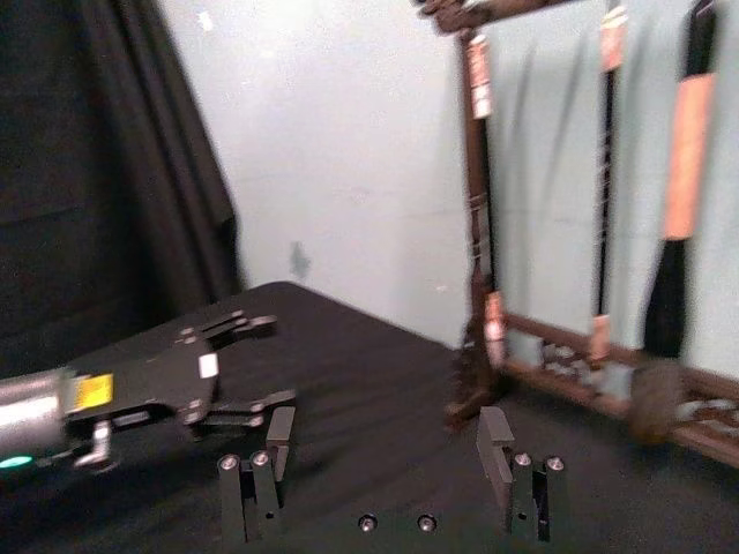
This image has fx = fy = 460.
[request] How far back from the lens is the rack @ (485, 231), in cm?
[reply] I'd estimate 35.2 centimeters.
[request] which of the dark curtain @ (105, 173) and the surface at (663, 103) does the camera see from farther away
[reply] The dark curtain @ (105, 173) is further away.
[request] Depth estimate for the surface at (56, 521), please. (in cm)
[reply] Somewhere near 39.1 centimeters.
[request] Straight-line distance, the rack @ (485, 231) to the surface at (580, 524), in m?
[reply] They're about 0.218 meters apart.
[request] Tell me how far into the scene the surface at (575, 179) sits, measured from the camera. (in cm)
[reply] The depth is 35.6 centimeters.
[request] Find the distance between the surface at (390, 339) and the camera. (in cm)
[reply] Close to 58.2 centimeters.
